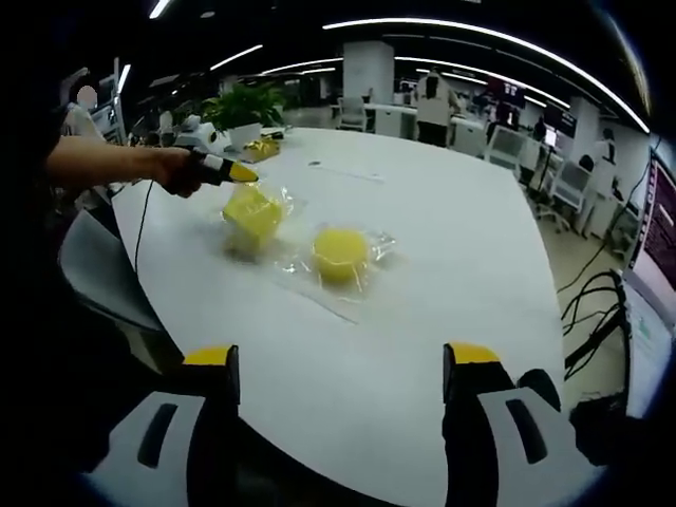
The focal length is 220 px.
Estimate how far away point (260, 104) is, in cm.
75.3
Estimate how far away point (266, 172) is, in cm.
64.7
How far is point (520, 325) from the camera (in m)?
0.23
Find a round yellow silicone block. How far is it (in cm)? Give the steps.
Position in the image: (339, 248)
Endpoints: (313, 256), (367, 256)
Size in the image = 367 - 313 = 54 px
Real size: about 7.4 cm
Distance = focal length * real size / size in the image = 220 * 7.4 / 54 = 30.1 cm
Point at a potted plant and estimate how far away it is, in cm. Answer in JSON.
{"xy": [245, 110], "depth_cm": 73.2}
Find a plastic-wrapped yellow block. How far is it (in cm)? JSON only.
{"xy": [255, 213], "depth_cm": 33.4}
